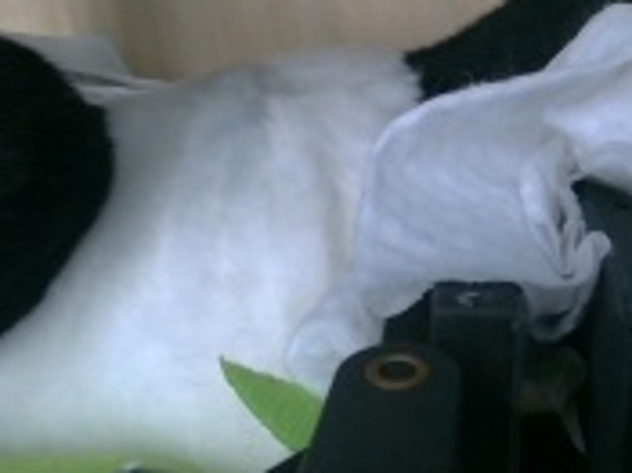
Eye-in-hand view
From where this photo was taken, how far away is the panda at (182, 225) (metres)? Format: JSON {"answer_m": 0.120}
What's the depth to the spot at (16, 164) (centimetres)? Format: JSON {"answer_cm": 10.8}
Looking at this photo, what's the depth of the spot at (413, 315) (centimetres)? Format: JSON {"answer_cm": 8.6}
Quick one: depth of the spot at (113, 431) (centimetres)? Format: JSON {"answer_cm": 10.7}
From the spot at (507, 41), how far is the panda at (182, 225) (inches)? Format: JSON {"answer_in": 2.2}
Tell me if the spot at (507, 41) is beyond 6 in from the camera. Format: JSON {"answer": false}
